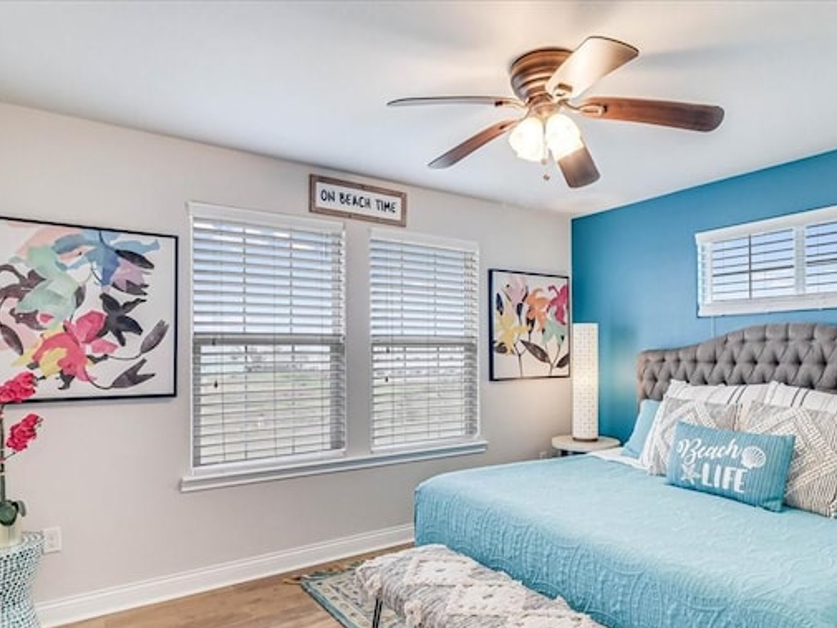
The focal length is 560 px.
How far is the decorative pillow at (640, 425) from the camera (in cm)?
353.6
